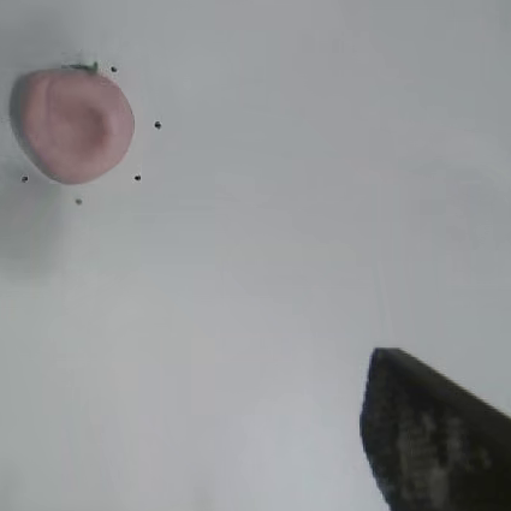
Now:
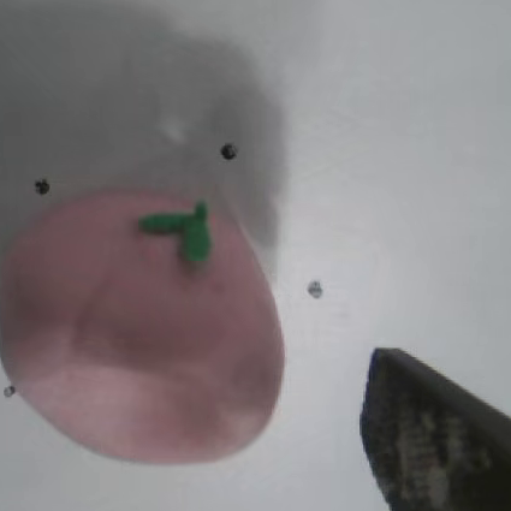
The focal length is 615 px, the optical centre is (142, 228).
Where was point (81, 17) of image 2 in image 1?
[44, 43]
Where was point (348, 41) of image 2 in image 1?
[149, 47]
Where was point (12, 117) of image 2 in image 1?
[19, 81]
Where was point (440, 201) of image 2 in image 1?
[198, 107]
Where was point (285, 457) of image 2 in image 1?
[148, 230]
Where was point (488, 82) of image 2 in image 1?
[209, 59]
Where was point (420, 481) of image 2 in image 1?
on the gripper
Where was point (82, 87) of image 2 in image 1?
[46, 68]
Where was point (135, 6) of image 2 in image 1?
[65, 38]
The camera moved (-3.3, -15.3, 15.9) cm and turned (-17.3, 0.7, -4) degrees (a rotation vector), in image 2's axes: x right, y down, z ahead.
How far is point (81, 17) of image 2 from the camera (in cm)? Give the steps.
In image 1: (44, 43)
Lens distortion: small
Corrected for the turn = (44, 43) rotated by (17.3, -0.7, 4) degrees = (43, -196)
Shift in y = -196 - 17 = -213 px
Pixels from centre = -196 - 228 = -424 px
Depth = (focal length * move down - pixels from centre * move ahead) / shift = (615 * (-15.3) - (-424) * 15.9) / (-213) = (-9409.5 - (-6741.6)) / (-213) = -2667.9 / (-213) = 12.5 cm
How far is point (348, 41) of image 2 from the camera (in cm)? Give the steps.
In image 1: (149, 47)
Lens distortion: small
Corrected for the turn = (149, 47) rotated by (17.3, -0.7, 4) degrees = (164, -181)
Shift in y = -181 - 41 = -222 px
Pixels from centre = -181 - 228 = -409 px
Depth = (focal length * move down - pixels from centre * move ahead) / shift = (615 * (-15.3) - (-409) * 15.9) / (-222) = (-9409.5 - (-6503.1)) / (-222) = -2906.4 / (-222) = 13.1 cm
